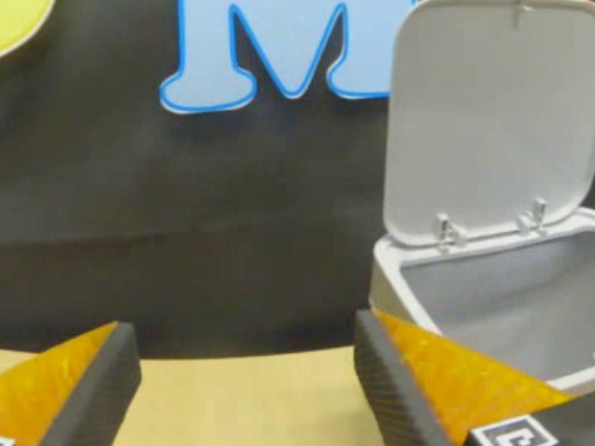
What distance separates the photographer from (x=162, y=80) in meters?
0.598

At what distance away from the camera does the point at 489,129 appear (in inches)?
14.15

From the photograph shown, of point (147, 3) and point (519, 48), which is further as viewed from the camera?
point (147, 3)

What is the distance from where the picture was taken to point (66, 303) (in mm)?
686

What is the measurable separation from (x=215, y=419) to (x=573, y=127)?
537 millimetres

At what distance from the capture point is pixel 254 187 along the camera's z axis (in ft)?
2.232

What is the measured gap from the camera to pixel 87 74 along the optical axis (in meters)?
0.572

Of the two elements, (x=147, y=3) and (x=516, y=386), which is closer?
(x=516, y=386)

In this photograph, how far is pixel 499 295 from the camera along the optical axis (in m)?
0.419

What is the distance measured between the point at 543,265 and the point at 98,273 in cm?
58.7

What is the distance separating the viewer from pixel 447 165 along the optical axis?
368 mm

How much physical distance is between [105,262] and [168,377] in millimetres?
214

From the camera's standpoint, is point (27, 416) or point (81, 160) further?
point (81, 160)

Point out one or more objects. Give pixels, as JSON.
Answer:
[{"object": "bin", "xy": [553, 304]}]

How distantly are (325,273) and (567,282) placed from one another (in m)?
0.400

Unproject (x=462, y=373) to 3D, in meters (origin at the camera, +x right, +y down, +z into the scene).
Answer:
(0.043, 0.047, 0.117)

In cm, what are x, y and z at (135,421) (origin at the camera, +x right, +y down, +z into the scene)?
(-18.8, 30.0, 54.6)

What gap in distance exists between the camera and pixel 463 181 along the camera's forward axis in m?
0.378
